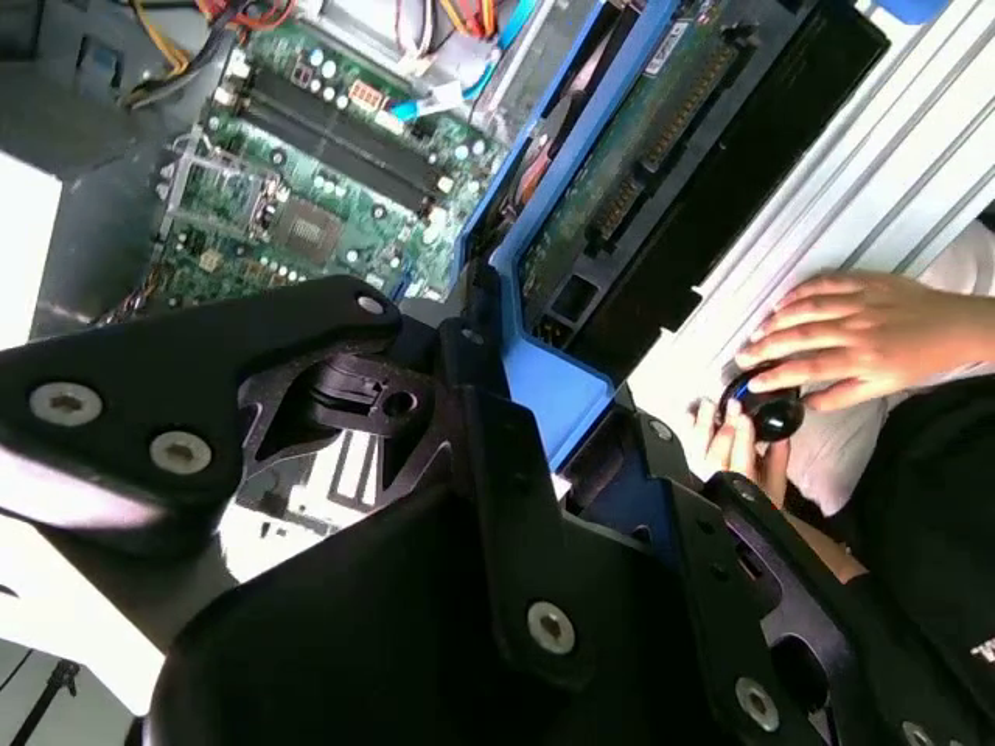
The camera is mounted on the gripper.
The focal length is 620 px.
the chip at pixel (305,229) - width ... 1.7 inches
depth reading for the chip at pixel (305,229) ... 17.1 inches
